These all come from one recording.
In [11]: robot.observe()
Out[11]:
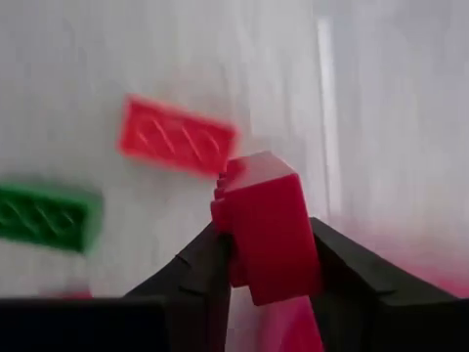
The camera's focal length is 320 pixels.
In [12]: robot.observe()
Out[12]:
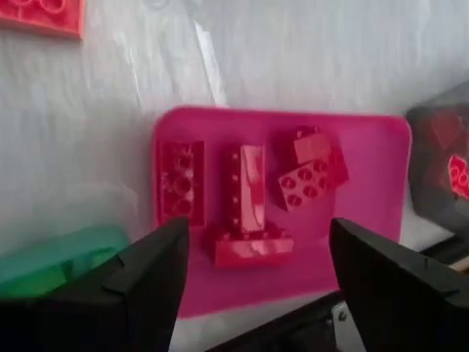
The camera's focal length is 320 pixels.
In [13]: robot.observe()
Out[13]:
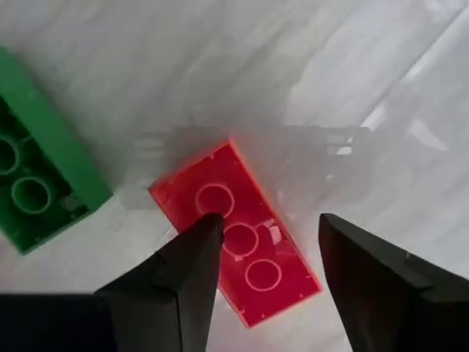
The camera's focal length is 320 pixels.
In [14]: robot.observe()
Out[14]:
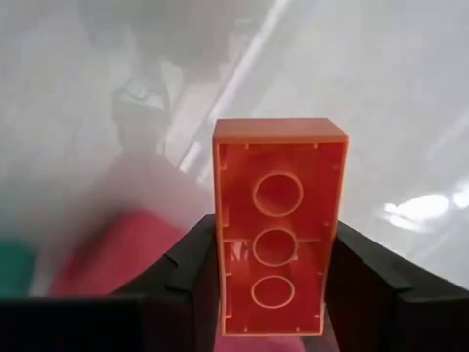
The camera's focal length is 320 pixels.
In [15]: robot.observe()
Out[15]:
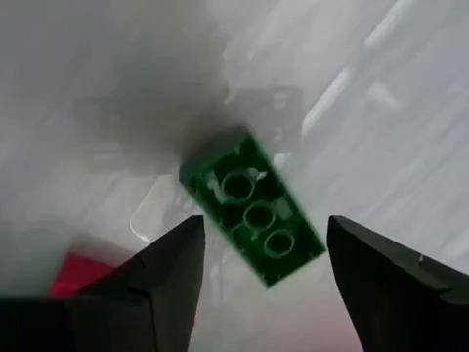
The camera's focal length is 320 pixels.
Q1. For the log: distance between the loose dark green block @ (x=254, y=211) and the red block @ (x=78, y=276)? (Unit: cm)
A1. 8 centimetres.

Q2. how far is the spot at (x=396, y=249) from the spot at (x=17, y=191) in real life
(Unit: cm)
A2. 14 centimetres.

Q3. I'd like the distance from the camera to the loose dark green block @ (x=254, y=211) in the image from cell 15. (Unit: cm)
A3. 12 centimetres.

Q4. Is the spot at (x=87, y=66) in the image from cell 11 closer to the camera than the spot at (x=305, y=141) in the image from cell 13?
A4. No.

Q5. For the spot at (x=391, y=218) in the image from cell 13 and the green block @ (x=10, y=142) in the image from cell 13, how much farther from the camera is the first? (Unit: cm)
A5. 3 centimetres.

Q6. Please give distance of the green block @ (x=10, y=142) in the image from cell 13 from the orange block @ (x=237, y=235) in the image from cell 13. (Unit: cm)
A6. 7 centimetres.

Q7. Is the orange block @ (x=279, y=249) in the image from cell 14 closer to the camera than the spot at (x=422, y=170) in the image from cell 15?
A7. Yes.

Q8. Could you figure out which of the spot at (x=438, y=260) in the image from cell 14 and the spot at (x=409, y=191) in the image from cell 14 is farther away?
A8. The spot at (x=438, y=260) in the image from cell 14.

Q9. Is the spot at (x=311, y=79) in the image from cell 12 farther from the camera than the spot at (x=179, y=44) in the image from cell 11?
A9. Yes.

